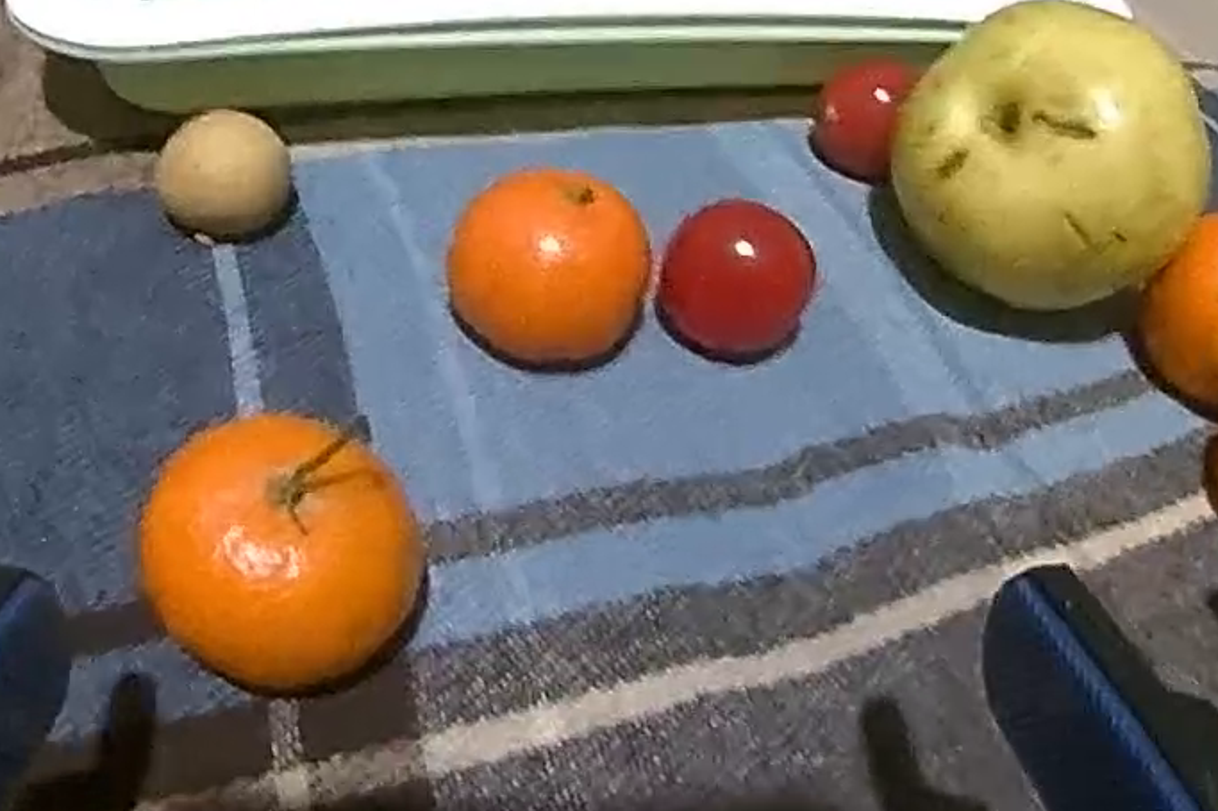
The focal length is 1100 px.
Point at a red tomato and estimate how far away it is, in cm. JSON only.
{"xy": [734, 272], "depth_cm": 20.2}
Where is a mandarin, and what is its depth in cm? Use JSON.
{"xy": [277, 545], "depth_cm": 13.5}
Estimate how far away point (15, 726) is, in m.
0.092
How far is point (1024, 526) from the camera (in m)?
0.187
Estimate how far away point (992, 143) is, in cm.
20.9
